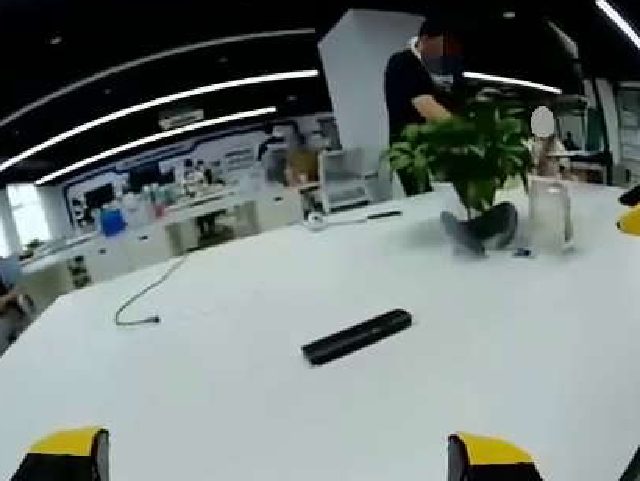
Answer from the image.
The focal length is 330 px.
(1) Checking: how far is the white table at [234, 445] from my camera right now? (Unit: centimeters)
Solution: 26.4
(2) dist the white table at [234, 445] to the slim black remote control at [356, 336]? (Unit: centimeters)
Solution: 20.3
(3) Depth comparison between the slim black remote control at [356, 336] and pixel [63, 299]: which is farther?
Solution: pixel [63, 299]
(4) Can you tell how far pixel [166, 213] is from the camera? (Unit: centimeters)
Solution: 329.5
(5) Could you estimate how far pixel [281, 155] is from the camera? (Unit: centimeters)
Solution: 341.5
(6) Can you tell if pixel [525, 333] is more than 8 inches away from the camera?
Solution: Yes.
